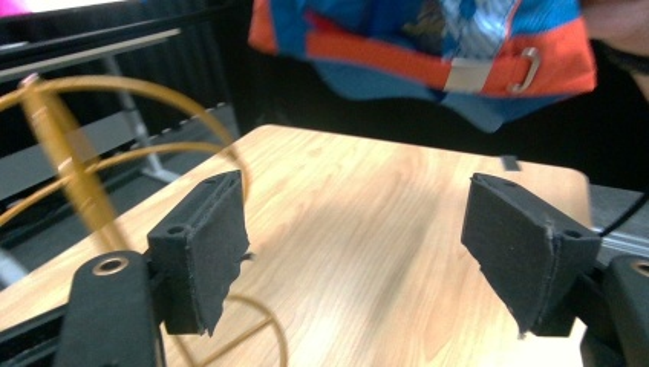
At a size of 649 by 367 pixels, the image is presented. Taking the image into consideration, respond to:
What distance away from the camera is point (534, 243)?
0.070 metres

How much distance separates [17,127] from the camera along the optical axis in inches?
57.14

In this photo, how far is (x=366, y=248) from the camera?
397 millimetres

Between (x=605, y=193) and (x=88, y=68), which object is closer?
(x=605, y=193)

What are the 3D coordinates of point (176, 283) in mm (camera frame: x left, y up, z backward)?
(31, -21, -69)

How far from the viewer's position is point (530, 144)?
1099mm

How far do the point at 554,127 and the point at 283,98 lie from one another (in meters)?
1.158

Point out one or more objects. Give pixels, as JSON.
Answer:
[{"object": "dull metal buckle", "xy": [466, 77]}]

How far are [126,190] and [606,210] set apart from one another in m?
2.190

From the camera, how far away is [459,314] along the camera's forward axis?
31.0 centimetres

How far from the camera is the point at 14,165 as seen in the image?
134.5 cm

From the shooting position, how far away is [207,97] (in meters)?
2.562

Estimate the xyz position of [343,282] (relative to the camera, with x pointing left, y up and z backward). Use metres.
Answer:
(-0.020, -0.106, -0.358)

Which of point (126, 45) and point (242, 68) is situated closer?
point (126, 45)

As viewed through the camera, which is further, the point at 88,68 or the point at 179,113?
the point at 179,113

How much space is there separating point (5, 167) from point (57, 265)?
51.37 inches

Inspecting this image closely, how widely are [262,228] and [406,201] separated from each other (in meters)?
0.202

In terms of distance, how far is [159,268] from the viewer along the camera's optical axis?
0.068 meters
